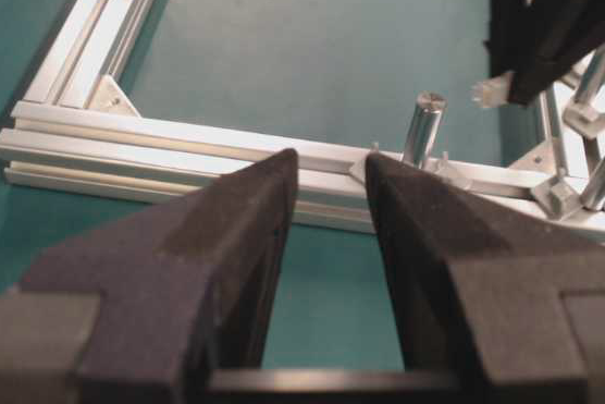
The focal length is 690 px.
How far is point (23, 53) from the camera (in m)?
0.400
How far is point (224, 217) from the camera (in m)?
0.096
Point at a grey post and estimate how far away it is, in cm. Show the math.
Location: (431, 105)
Edge pixels: (410, 125), (436, 133)
Size in pixels = √((436 - 410)² + (133 - 125)²) = 27 px
Real size ≈ 1.2 cm
Depth = focal length × real size / size in pixels = 690 × 1.2 / 27 = 30.7 cm
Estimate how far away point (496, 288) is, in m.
0.073
